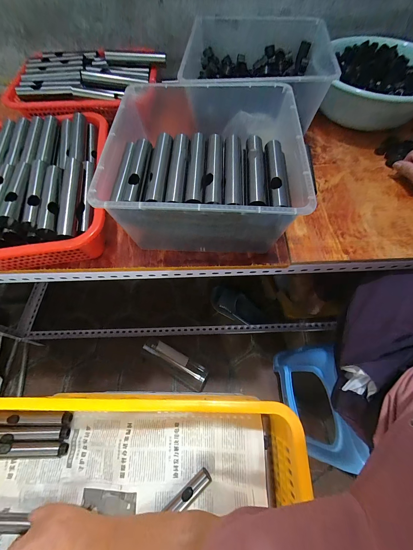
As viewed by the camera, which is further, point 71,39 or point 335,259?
point 71,39

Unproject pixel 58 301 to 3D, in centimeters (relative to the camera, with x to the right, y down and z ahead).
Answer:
(-63.5, 11.3, 97.6)

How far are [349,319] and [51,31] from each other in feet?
3.221

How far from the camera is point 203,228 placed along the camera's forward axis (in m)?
0.350

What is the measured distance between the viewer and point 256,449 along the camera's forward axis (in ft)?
1.415

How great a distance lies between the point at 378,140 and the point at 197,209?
54.9 centimetres

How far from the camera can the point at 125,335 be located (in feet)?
2.972

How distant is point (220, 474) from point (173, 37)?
1.006 meters

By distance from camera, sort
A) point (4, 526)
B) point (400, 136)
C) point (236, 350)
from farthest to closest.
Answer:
point (236, 350) → point (400, 136) → point (4, 526)

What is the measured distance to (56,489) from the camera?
1.414 feet

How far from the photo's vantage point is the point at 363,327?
0.450 m

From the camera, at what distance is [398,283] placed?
1.501ft

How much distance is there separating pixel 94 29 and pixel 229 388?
46.03 inches

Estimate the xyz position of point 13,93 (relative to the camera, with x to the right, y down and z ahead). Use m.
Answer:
(-0.418, -0.392, 0.491)

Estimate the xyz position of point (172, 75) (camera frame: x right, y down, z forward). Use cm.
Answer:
(-10.2, -59.3, 67.3)

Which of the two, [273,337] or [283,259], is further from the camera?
[273,337]

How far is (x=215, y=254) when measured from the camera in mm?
430

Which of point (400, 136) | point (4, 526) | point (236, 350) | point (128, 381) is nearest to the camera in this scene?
point (4, 526)

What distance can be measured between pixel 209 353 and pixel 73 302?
2.103ft

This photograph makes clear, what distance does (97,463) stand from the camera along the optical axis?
44.6cm

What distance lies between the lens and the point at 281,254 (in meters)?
0.434

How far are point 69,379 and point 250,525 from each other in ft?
3.208
